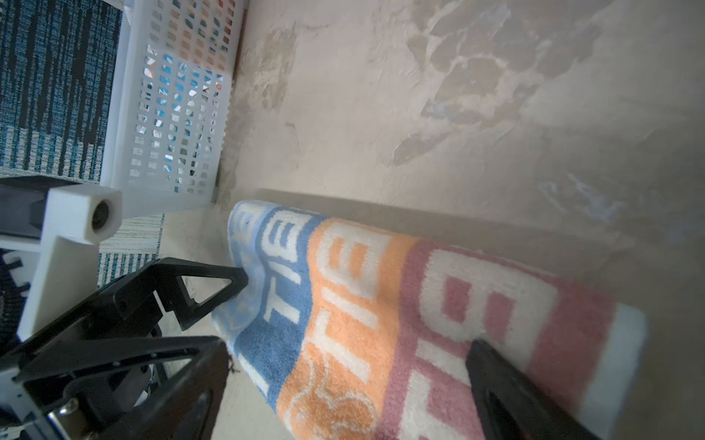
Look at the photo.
In this image, which is closer: pixel (494, 316) or pixel (300, 395)? pixel (494, 316)
pixel (166, 396) further than 4 centimetres from cam
(Y/N) Y
closer to camera: pixel (410, 178) or pixel (493, 213)? pixel (493, 213)
